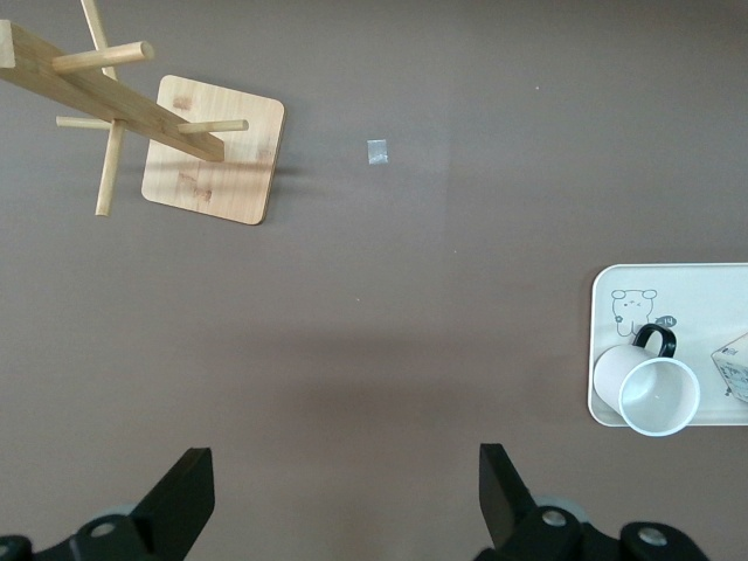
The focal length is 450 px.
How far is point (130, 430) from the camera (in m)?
0.625
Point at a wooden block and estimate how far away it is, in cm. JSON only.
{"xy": [229, 189], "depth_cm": 58.2}
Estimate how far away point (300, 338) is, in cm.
60.6
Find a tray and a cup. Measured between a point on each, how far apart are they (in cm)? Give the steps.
Tray: pixel (697, 298), depth ≈ 58.9 cm
Cup: pixel (650, 388), depth ≈ 57.8 cm
Difference in the image plane ≈ 13.4 cm
Depth difference = 58.9 - 57.8 = 1.1 cm
Distance = √(difference in the image plane² + depth difference²) = √(13.4² + 1.1²) = 13.4 cm
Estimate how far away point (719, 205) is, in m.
0.577
